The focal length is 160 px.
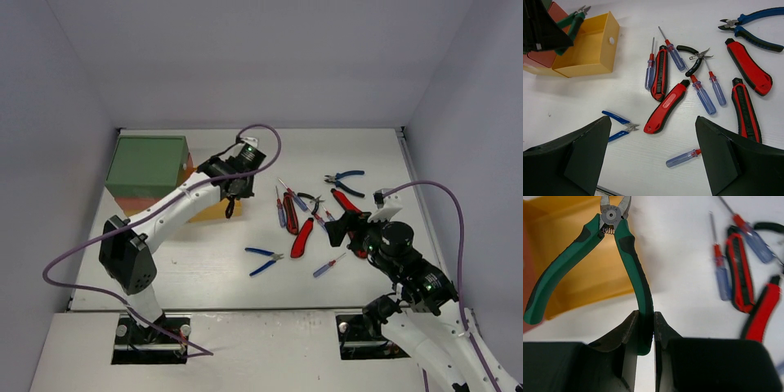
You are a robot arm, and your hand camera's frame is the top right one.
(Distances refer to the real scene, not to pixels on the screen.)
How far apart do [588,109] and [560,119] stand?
10.7 centimetres

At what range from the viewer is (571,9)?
0.693 metres

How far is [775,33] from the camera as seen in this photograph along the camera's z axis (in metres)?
0.355

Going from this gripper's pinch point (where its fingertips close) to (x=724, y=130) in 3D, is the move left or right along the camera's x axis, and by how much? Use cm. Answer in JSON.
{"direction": "right", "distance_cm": 4.7}

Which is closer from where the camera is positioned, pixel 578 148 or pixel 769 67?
pixel 578 148

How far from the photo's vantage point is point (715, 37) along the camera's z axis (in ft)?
1.319

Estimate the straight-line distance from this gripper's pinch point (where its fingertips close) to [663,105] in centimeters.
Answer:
22.5

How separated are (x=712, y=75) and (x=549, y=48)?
32.9 centimetres

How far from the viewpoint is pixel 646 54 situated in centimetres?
46.3

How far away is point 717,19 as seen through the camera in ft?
1.372

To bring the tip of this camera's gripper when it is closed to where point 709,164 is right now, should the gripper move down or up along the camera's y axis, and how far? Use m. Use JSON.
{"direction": "down", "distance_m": 0.025}

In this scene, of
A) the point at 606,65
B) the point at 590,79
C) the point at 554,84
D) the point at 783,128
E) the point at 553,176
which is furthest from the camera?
the point at 554,84

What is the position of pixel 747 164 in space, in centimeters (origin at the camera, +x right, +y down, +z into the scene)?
(3.9, 2.8, 6.6)

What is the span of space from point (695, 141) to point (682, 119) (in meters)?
0.055

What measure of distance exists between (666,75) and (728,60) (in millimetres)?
149

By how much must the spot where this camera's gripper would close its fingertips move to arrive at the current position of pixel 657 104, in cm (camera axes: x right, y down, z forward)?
(1.3, -0.5, 25.2)

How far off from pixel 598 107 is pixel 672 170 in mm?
268

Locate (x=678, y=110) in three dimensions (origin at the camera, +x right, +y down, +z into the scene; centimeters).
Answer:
(6.3, 3.1, 37.5)

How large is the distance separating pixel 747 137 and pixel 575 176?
302 mm

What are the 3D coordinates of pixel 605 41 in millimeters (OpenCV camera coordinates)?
(-132, -157, 450)

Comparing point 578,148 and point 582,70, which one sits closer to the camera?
point 578,148

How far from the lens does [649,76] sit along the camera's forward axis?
16.41 inches

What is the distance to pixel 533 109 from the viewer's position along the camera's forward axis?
1.859 ft

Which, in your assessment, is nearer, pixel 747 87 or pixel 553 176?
pixel 553 176

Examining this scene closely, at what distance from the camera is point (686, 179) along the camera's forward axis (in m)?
0.324

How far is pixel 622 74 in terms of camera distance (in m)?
0.470

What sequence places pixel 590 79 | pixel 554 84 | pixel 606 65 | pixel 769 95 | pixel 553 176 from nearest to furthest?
pixel 553 176 → pixel 769 95 → pixel 606 65 → pixel 590 79 → pixel 554 84
